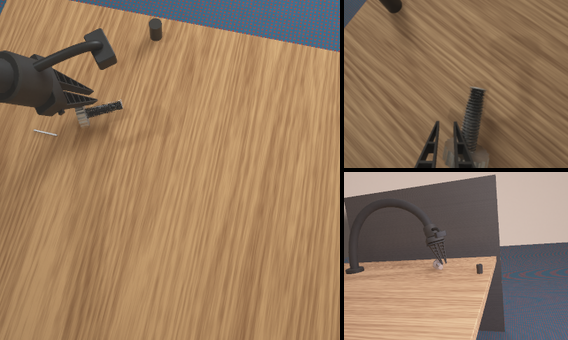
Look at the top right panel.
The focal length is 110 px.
camera to the spot at (473, 26) distance pls
Close to 15.7 centimetres.
Give me the range from the camera to the bolt at (470, 135).
Roughly 11.7 centimetres.
What is the true 3D distance from the bolt at (470, 135) to the spot at (364, 134)?
It comes to 15.3 centimetres.
Using depth, how far is the spot at (464, 111) from the spot at (473, 26)?
11.6 centimetres
I want to know how far the spot at (464, 111) is from the camera.
About 15.0 centimetres.
what is distance of the spot at (504, 140) to the camera
Estimated at 14.6 centimetres.
How far away from the viewer does the spot at (364, 134) sit?
About 15.4 centimetres from the camera.
Distance of the spot at (426, 80) from the lens?
I'd say 15.5 centimetres.
